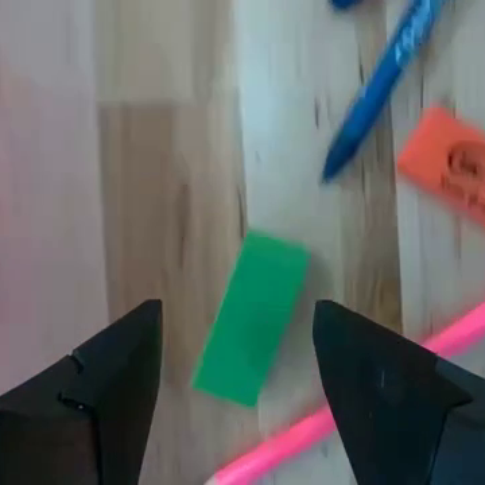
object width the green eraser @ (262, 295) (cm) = 1.9
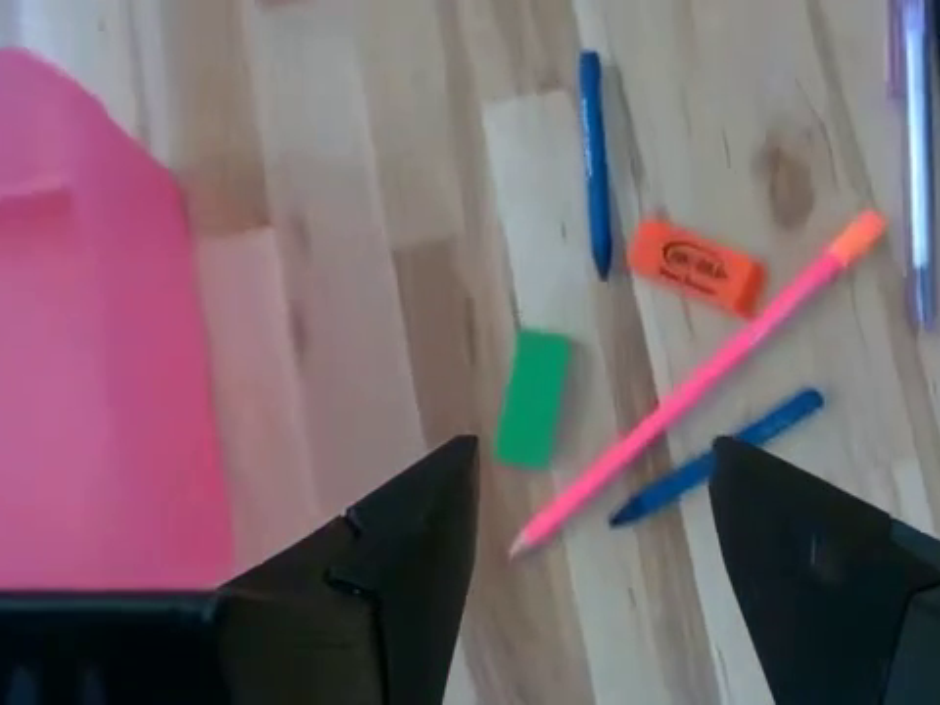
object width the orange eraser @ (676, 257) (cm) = 2.1
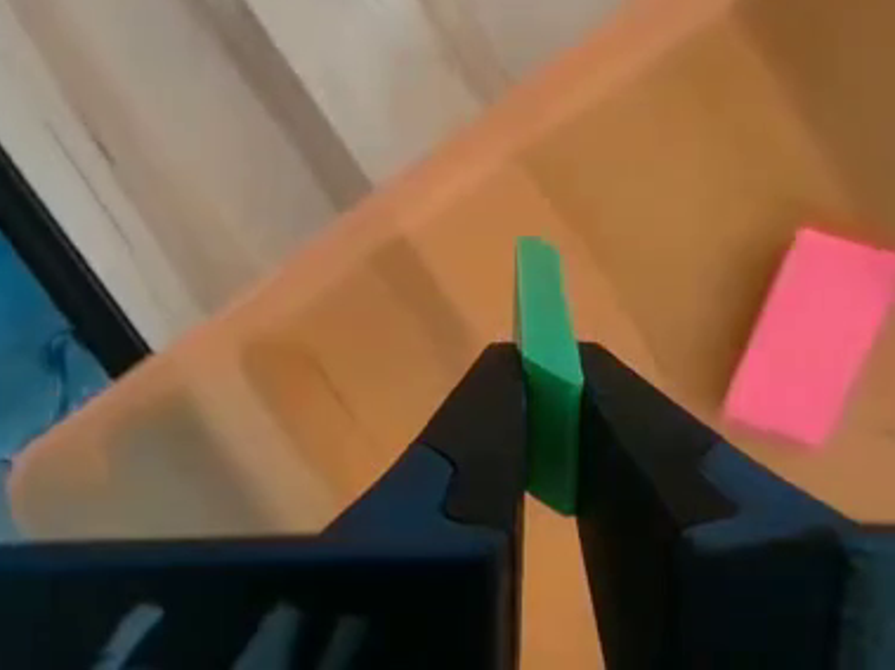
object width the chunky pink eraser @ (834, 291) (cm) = 2.2
